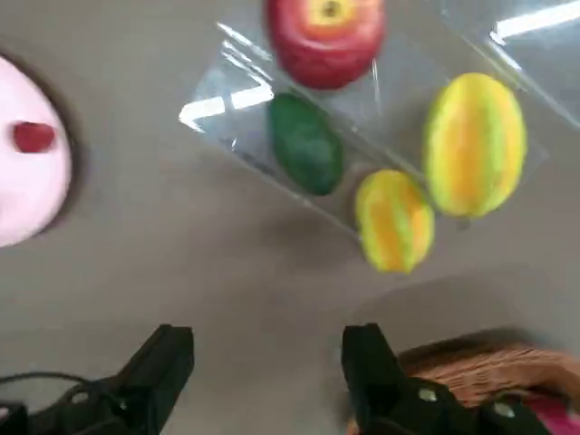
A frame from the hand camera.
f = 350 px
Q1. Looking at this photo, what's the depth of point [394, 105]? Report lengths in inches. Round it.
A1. 15

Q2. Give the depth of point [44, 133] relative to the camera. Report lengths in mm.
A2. 332

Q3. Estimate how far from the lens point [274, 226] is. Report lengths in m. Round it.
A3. 0.40

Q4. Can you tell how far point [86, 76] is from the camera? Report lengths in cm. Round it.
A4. 34

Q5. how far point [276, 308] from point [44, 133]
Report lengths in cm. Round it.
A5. 30

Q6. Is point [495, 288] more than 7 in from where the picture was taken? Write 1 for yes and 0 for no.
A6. 1

